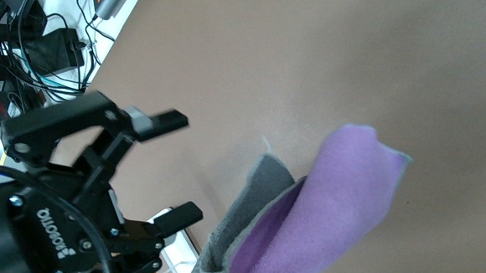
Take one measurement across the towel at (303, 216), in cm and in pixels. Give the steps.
Actual size ≈ 4.9 cm
Edge pixels: (282, 191), (339, 257)
Size in the image = sqrt((339 - 282)^2 + (257 - 191)^2) = 87 px
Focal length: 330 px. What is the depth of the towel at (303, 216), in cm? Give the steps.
Distance = focal length * actual size / size in the image = 330 * 4.9 / 87 = 18.6 cm
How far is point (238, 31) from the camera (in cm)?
47.2
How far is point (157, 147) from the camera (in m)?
0.654
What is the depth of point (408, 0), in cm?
34.5
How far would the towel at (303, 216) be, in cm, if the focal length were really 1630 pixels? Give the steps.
Distance = focal length * actual size / size in the image = 1630 * 4.9 / 87 = 91.8 cm
